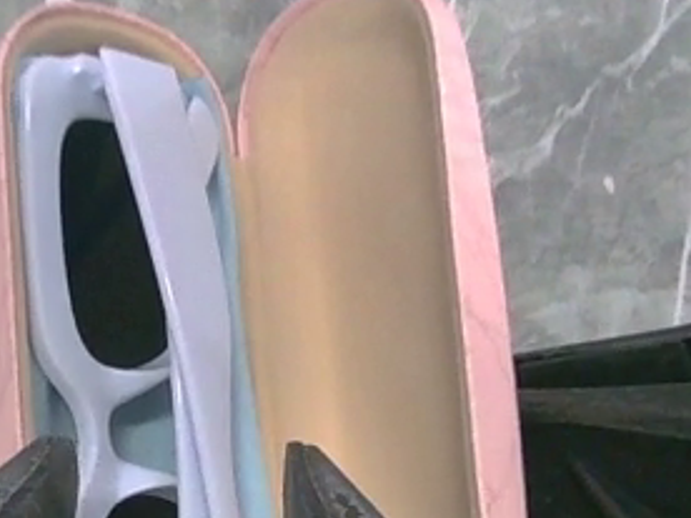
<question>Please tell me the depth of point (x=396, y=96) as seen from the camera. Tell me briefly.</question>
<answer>Close to 18.7 cm.</answer>
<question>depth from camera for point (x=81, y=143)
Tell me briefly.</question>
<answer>It's roughly 18.4 cm from the lens.</answer>
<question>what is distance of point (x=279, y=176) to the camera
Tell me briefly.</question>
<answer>20.8 cm, roughly.</answer>
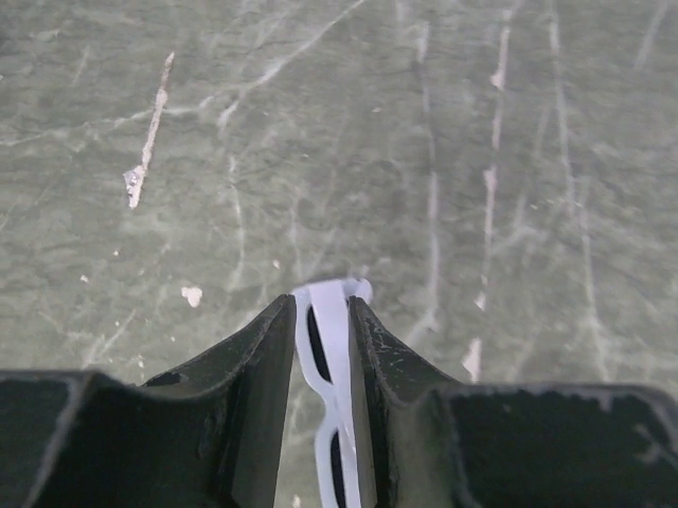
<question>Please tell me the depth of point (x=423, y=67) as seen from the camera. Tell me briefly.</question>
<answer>Close to 28.5 cm.</answer>
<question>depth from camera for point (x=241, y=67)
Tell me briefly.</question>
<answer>It's roughly 27.1 cm from the lens.</answer>
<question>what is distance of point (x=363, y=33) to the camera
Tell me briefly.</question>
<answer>28.4 cm, roughly.</answer>
